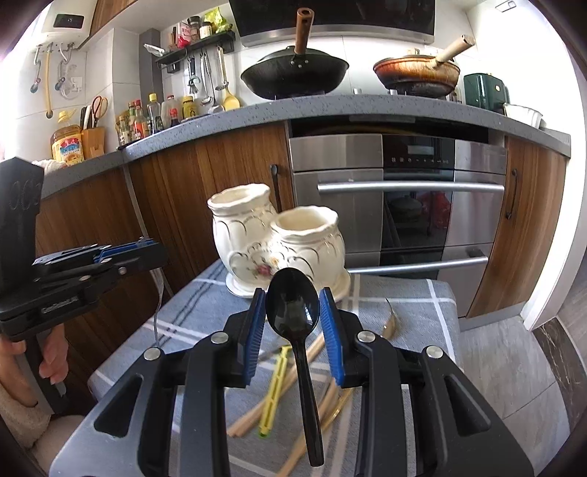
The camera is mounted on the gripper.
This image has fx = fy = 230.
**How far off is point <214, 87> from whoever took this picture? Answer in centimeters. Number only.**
82.5

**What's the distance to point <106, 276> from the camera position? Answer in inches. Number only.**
4.0

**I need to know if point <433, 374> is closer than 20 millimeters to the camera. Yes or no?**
No

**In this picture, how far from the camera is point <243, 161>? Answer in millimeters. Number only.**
475

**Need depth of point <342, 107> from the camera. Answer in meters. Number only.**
0.373

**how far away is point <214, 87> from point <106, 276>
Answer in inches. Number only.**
41.4

